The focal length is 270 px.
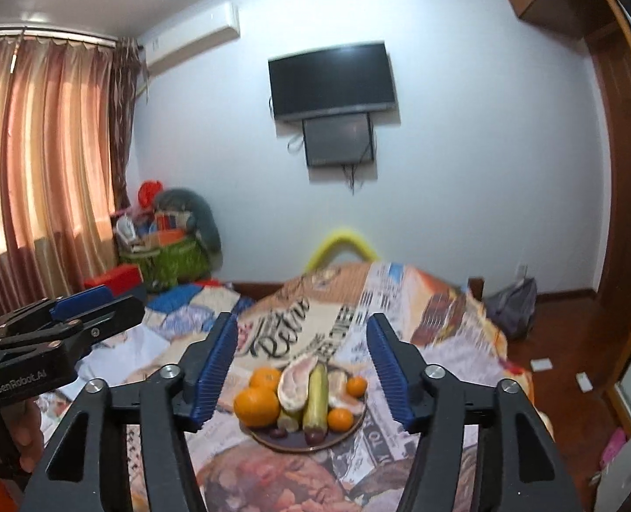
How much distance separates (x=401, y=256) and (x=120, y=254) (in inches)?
76.68

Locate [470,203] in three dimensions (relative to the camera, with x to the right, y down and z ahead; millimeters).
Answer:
(942, -312, 1427)

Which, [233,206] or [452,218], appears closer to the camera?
[452,218]

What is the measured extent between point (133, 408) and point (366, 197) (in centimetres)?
160.6

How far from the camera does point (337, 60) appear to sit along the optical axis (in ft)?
4.176

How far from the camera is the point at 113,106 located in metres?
1.462

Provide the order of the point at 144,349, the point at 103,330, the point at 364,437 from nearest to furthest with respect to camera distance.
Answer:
the point at 103,330 → the point at 364,437 → the point at 144,349

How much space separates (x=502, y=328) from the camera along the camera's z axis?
1.211 metres

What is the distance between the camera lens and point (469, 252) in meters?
1.521

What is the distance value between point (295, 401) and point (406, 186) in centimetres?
142.4

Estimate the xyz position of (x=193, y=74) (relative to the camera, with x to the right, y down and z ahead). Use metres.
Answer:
(-0.894, -1.372, 1.546)

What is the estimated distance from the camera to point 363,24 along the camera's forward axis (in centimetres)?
120.7

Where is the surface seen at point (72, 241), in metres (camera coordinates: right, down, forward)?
(-1.611, -0.093, 1.265)

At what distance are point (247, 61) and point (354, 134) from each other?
3.013 ft

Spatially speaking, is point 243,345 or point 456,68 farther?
point 456,68

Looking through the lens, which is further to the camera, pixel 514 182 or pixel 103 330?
pixel 514 182

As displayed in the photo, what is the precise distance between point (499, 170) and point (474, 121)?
326 mm

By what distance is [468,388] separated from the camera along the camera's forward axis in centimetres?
7.4

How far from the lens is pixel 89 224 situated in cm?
136.7

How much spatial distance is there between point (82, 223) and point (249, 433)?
1.863 m

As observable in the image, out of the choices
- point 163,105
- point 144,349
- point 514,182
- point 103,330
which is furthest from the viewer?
point 163,105

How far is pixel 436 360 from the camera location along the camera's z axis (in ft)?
1.518

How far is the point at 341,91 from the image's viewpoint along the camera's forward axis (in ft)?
4.375
